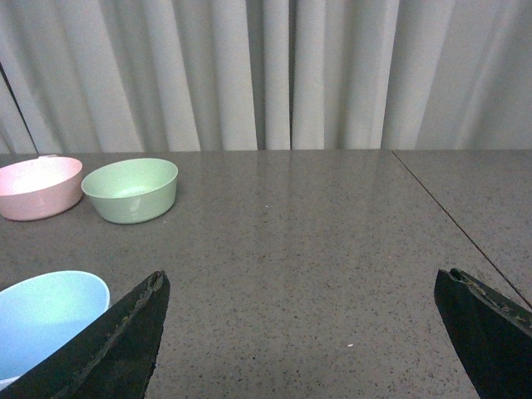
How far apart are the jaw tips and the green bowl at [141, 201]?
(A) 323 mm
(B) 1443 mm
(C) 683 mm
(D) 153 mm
A
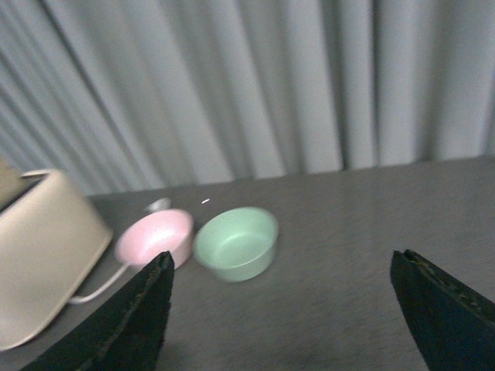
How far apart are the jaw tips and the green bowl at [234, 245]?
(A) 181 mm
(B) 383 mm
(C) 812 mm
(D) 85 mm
B
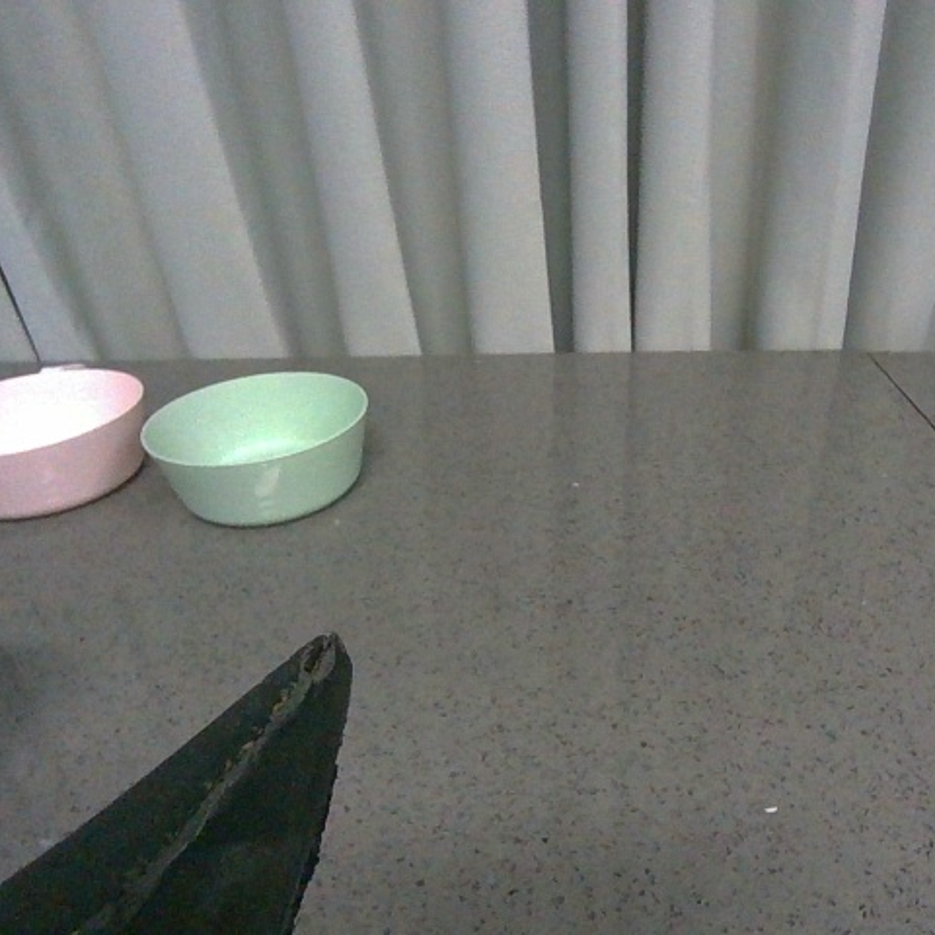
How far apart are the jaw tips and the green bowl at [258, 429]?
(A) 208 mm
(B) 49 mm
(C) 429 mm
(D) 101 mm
C
